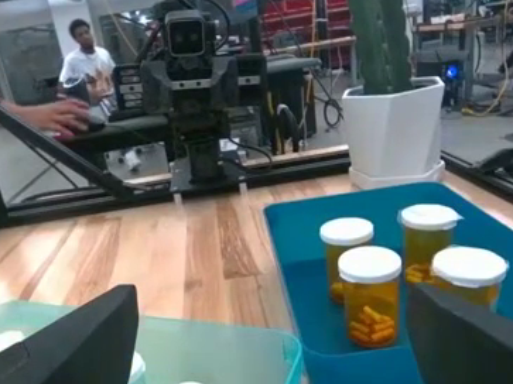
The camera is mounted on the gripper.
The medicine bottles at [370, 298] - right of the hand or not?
yes

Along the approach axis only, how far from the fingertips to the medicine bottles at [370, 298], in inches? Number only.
7.9

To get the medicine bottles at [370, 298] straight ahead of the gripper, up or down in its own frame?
down

